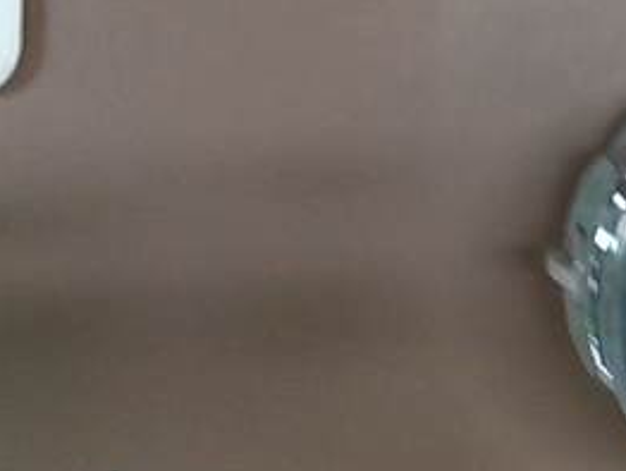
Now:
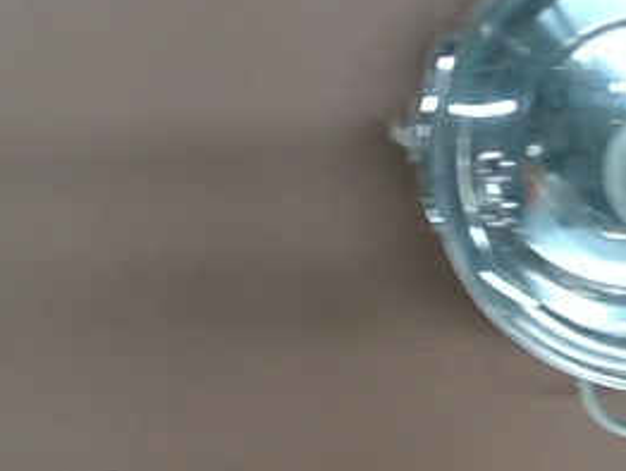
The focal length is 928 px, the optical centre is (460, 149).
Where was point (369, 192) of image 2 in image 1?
[499, 318]
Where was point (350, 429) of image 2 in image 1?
out of view
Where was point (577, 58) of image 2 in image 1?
out of view
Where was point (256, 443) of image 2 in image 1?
out of view
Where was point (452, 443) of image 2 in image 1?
out of view
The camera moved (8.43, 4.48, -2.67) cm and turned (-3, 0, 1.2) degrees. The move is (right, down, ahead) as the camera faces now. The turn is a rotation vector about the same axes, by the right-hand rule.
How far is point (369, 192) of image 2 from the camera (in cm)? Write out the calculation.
Same point in image 1: (499, 318)
Lens distortion: small
Without the rotation = (499, 318) rotated by (3, 0, -1.2) degrees = (502, 267)
Shift in x = 502 - 369 = 133 px
Pixels from centre = 502 - 460 = 42 px
Depth = (focal length × move right - pixels from centre × move ahead) / shift = (928 × 8.43 - 42 × (-2.67)) / 133 = (7823.04 - (-112.14)) / 133 = 7935.18 / 133 = 59.7 cm
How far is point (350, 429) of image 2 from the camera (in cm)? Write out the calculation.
Same point in image 1: out of view, so can't triangulate
Depth ≈ 61.7 cm
